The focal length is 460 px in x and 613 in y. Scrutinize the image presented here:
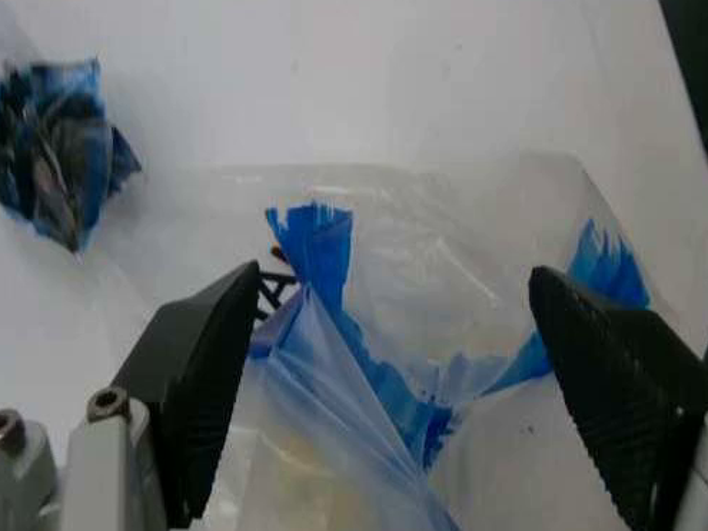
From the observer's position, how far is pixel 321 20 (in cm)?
29.8

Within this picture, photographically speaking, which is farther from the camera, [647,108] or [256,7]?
[647,108]

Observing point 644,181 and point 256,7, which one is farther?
point 644,181

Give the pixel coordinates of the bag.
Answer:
(374, 375)

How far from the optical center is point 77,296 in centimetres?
23.1

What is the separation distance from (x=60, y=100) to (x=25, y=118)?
15 millimetres

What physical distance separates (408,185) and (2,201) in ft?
0.770

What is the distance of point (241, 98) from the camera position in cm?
27.2

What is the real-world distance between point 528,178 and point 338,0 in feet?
0.654

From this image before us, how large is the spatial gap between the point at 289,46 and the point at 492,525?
12.69 inches

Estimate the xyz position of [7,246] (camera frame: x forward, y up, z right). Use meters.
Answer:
(0.217, 0.006, -0.163)

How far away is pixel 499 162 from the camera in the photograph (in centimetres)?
38.0

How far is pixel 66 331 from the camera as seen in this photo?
9.00 inches

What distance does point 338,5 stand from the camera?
0.303 metres

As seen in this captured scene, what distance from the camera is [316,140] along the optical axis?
29.7 cm

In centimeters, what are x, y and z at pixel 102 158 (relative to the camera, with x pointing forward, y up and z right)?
(20.8, 3.6, -11.3)

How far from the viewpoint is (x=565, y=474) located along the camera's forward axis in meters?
0.430

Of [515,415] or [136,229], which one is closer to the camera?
[136,229]
